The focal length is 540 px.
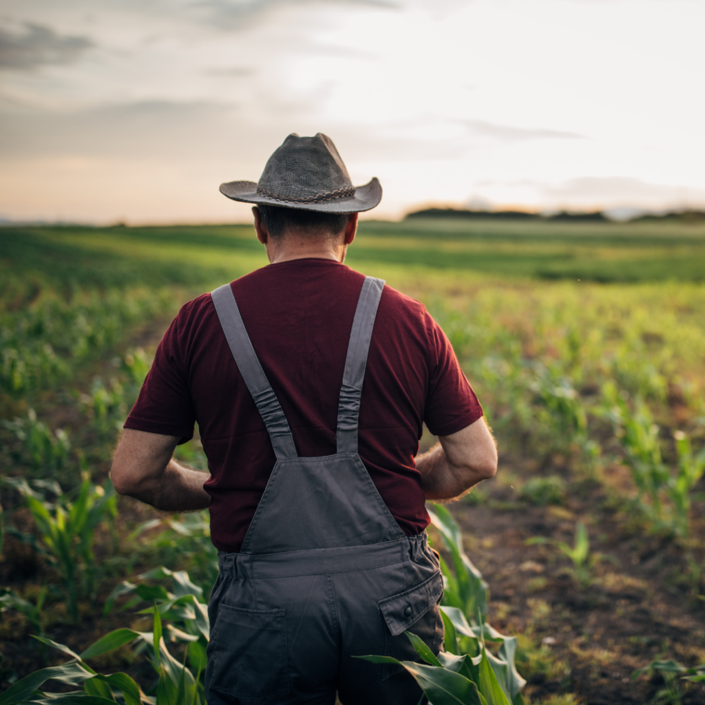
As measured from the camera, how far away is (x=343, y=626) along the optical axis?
1.36 m

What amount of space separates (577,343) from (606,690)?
554cm

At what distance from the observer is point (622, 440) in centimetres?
414

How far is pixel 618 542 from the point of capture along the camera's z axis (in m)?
3.94

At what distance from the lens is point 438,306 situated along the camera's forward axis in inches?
481

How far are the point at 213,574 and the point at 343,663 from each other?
1677mm

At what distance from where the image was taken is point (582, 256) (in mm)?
40625

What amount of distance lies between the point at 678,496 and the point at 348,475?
3.17m

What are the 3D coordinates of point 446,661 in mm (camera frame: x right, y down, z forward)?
(280, 922, 1603)

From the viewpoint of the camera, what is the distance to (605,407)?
487cm

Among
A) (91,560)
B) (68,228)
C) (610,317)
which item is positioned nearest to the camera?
(91,560)

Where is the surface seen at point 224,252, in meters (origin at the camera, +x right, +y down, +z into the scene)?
(-10.48, -8.22, 44.12)

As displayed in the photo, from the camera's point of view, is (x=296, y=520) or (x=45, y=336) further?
(x=45, y=336)

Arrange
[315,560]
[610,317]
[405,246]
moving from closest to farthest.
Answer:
[315,560] < [610,317] < [405,246]

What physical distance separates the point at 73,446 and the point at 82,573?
2.37 m

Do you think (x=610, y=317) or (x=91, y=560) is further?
(x=610, y=317)

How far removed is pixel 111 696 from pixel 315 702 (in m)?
0.87

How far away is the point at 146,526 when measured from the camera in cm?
319

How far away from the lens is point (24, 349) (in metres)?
7.45

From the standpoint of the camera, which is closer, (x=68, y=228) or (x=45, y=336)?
(x=45, y=336)

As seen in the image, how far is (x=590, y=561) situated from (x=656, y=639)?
2.55 feet

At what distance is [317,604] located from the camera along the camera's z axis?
1348 millimetres

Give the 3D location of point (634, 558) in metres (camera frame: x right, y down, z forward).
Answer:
(1.94, 1.42, 3.71)
